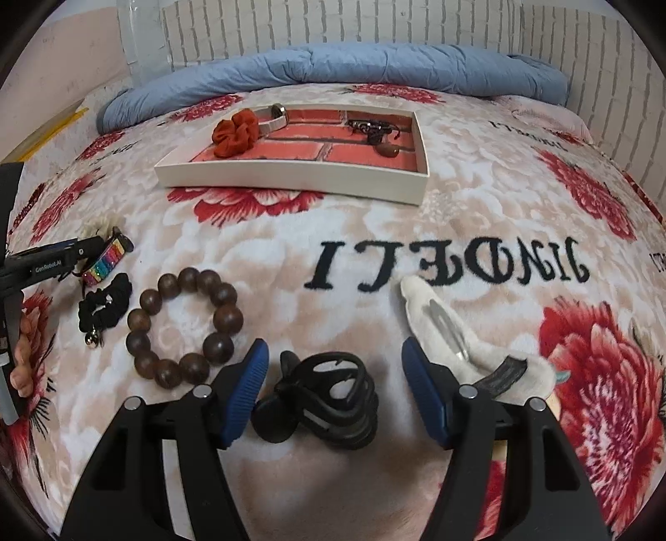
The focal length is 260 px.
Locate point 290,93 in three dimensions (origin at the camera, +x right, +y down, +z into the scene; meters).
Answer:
(-0.120, -0.499, 0.580)

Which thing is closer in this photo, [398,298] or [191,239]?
[398,298]

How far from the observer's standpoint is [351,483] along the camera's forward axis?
9.0cm

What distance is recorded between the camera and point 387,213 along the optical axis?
22.8 cm

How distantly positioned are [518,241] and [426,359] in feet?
0.584

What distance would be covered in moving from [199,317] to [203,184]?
183 millimetres

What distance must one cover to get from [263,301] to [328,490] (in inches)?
4.84

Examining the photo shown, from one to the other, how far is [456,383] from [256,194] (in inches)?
9.70

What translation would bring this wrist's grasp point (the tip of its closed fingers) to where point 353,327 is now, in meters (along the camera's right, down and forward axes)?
(0.010, -0.004, 0.024)

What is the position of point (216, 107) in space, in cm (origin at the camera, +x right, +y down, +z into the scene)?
(-34.4, -48.3, 57.7)

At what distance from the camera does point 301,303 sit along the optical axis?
0.166 metres

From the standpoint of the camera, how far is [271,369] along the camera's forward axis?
0.135 metres

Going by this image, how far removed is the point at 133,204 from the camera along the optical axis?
26.5 centimetres

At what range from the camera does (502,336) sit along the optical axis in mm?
138

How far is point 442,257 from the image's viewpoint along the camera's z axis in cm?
19.0

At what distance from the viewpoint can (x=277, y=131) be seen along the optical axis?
14.53 inches

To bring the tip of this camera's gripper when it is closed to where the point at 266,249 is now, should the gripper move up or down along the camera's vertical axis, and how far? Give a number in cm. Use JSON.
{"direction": "up", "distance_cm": 5.5}

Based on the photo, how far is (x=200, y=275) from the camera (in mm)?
167

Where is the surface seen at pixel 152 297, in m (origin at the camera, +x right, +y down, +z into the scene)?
(-0.135, 0.018, 0.157)

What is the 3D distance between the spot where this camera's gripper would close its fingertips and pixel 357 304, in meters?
0.042

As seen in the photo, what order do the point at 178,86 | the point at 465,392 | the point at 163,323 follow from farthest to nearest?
the point at 178,86
the point at 163,323
the point at 465,392

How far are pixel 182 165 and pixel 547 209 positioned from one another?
447 millimetres

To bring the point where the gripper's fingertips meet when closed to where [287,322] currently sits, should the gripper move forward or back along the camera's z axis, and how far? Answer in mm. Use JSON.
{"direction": "forward", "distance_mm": 27}

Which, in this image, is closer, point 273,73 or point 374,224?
point 374,224

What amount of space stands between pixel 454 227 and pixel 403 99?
1.563ft

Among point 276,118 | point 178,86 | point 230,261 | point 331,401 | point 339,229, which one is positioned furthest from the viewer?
point 178,86

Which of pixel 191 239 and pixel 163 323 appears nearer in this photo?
pixel 163 323
